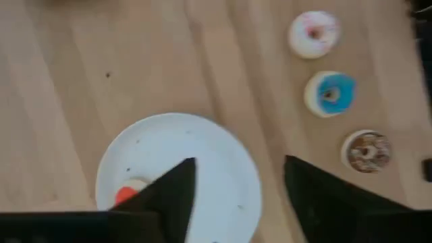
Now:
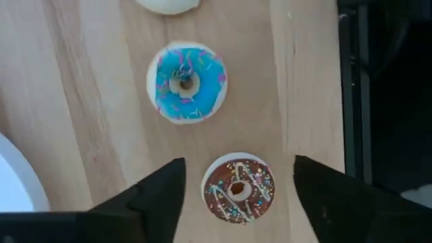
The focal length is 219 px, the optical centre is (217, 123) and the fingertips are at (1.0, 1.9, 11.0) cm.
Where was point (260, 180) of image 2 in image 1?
[381, 144]
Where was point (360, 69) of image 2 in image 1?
out of view
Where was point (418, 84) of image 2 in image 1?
out of view
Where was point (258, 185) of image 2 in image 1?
[380, 147]
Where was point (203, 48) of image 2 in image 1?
[340, 73]
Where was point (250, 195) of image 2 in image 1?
[374, 154]
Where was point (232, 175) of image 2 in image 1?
[363, 143]
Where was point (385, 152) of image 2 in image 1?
out of view
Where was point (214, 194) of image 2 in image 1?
[354, 155]
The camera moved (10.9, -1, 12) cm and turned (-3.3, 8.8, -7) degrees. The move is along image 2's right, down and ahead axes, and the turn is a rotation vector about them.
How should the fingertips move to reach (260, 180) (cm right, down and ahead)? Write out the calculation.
Match in image 1: (381, 144)
Lens distortion: small
With the camera's turn undone = (381, 144) rotated by (3.3, -8.8, 7) degrees = (330, 146)
Parallax in x = 330 − 260 = 70 px
Pixels from centre = 330 − 217 = 113 px
Depth = (focal length × move right − pixels from centre × move ahead) / parallax = (219 × 10.9 − 113 × 12) / 70 = (2387.1 − 1356) / 70 = 1031.1 / 70 = 14.7 cm
Right of the camera = (x − centre x) × depth / focal length = (260 − 217) × 14.7 / 219 = 2.9 cm
Down from the camera = (y − centre y) × depth / focal length = (180 − 123) × 14.7 / 219 = 3.8 cm
From the fingertips = (right, down, depth) − fingertips = (2.9, 3.8, 14.7) − (1.0, 1.9, 11.0) = (1.9, 1.9, 3.7) cm
Between the fingers? no
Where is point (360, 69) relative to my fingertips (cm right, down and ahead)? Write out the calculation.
Match in image 1: out of view, so can't triangulate
Depth by eye ≈ 15.0 cm
Right of the camera = (x − centre x) × depth / focal length = (360 − 217) × 15.0 / 219 = 9.8 cm
Down from the camera = (y − centre y) × depth / focal length = (69 − 123) × 15.0 / 219 = -3.7 cm
From the fingertips = (right, down, depth) − fingertips = (9.8, -3.7, 15.0) − (1.0, 1.9, 11.0) = (8.8, -5.6, 4.0) cm
Between the fingers? no
